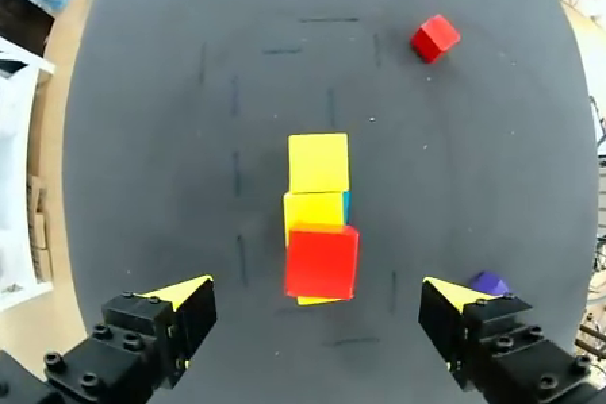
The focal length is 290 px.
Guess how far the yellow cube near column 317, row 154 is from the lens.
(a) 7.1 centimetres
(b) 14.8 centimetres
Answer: b
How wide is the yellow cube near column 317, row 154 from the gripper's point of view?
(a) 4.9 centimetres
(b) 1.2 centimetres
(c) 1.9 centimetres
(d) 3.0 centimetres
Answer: d
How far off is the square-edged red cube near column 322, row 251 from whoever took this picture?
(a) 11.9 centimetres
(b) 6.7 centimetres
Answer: a
